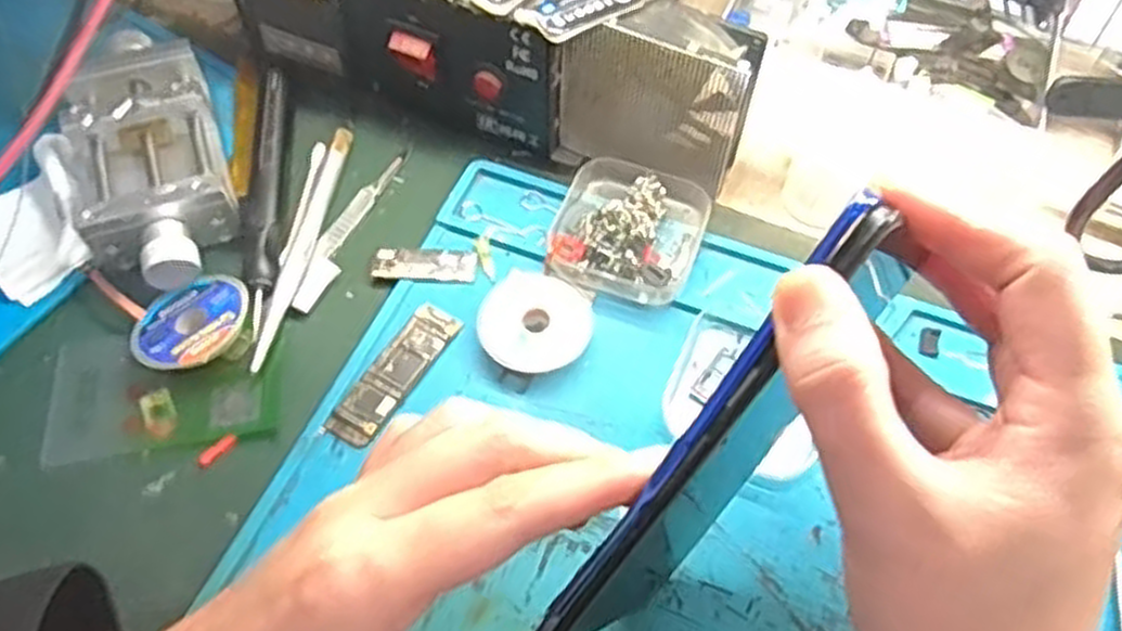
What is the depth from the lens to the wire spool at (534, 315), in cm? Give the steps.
Edges: (475, 322), (594, 322)
True size across the view ≈ 4.9 cm
Size in the image = 594 - 475 = 119 px
Focal length ≈ 870 px
Distance from the camera = focal length · true size / size in the image = 870 · 4.9 / 119 = 35.8 cm
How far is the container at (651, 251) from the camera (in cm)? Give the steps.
Edges: (558, 210), (698, 253)
True size across the view ≈ 6.5 cm
Size in the image = √((698 - 558)² + (253 - 210)²) = 146 px
Distance from the camera = focal length · true size / size in the image = 870 · 6.5 / 146 = 38.7 cm
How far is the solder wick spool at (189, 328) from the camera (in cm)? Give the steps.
Edges: (132, 355), (249, 296)
True size across the view ≈ 5.3 cm
Size in the image = √((249 - 132)² + (355 - 296)²) = 131 px
Distance from the camera = focal length · true size / size in the image = 870 · 5.3 / 131 = 35.2 cm
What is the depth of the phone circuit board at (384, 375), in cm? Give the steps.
Edges: (444, 312), (340, 440)
True size across the view ≈ 6.7 cm
Size in the image = √((444 - 340)² + (440 - 312)²) = 165 px
Distance from the camera = focal length · true size / size in the image = 870 · 6.7 / 165 = 35.3 cm
